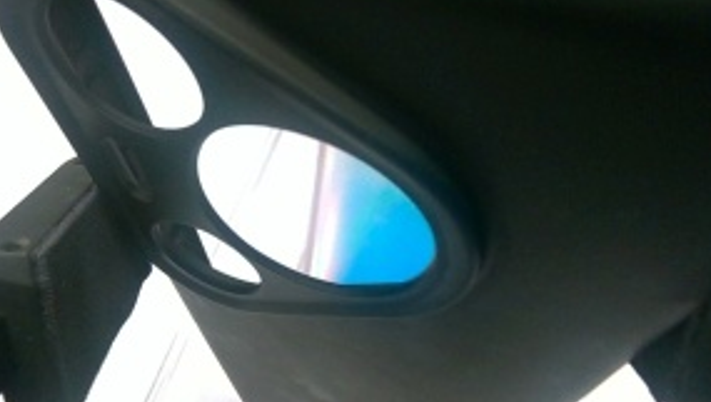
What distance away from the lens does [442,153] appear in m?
0.060

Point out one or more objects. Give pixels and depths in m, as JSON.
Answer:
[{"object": "case", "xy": [480, 198], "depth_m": 0.064}]

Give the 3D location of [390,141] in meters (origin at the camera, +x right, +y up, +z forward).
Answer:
(0.004, 0.006, 0.058)

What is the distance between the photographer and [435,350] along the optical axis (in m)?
0.094

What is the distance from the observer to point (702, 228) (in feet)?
0.198

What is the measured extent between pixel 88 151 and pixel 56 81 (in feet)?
0.041

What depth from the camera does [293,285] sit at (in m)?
0.088

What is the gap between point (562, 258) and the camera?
0.225ft

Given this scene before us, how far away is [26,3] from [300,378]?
0.102m

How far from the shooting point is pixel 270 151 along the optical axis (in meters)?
0.253

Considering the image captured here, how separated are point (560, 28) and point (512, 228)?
27mm

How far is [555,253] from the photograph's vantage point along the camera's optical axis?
6.8 cm

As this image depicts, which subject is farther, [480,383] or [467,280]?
[480,383]

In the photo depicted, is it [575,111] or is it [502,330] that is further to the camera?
[502,330]

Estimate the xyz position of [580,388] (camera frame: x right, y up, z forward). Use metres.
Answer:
(0.037, -0.031, 0.093)

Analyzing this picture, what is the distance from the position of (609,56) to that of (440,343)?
2.25 inches

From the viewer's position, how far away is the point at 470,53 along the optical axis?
0.165ft

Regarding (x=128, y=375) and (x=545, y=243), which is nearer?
(x=545, y=243)
